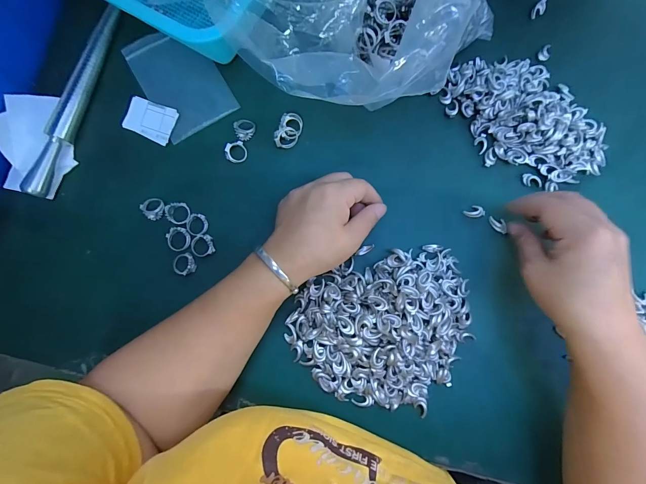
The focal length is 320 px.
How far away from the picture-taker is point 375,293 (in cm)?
29.3

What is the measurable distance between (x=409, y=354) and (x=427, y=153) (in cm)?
20.0

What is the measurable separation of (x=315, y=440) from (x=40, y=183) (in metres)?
0.350

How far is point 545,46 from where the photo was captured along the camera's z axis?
1.113 feet

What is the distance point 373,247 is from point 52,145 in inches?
13.12

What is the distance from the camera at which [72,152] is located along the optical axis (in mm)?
326

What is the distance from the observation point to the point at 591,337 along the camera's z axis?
0.743 feet

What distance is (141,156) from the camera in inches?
13.04

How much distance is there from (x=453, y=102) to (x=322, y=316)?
258 mm

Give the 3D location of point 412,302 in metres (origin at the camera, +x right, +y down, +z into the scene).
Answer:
(0.080, 0.054, 0.282)

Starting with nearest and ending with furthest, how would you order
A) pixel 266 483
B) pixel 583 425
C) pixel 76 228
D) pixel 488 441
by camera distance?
pixel 266 483
pixel 583 425
pixel 488 441
pixel 76 228

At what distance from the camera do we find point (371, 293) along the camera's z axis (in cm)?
29.4

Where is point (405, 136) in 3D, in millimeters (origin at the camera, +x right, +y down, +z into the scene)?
(87, -111, 332)

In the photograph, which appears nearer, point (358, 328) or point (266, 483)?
point (266, 483)

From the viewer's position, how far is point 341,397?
0.966ft

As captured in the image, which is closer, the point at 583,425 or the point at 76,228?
the point at 583,425

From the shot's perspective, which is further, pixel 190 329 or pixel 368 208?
pixel 368 208

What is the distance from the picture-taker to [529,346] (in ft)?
1.015

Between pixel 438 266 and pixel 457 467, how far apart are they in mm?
183

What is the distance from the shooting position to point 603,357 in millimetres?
223

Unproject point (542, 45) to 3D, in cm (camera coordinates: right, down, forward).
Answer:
(23.7, -21.2, 34.1)

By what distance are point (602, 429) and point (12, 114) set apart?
0.572 m

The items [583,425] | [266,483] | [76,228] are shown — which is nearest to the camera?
[266,483]
